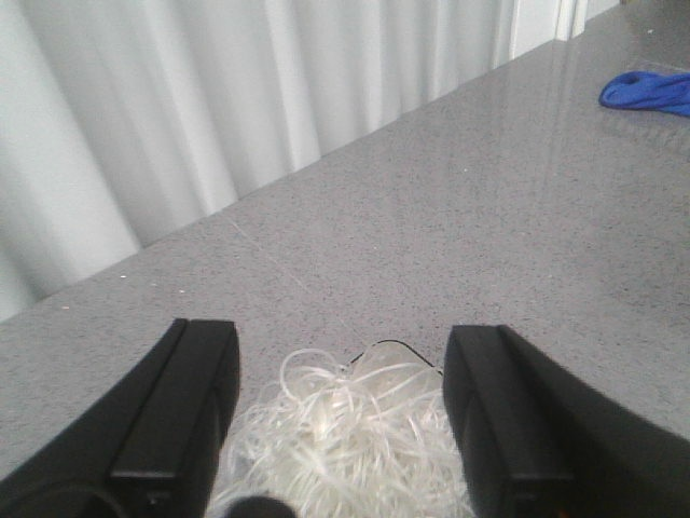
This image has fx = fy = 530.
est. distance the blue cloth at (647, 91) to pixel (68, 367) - 31 inches
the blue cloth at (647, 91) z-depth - 29 inches
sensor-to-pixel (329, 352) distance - 19 inches
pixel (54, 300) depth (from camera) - 22 inches
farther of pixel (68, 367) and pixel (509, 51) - pixel (509, 51)
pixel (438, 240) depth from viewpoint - 22 inches
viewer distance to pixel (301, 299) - 21 inches
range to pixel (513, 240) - 22 inches
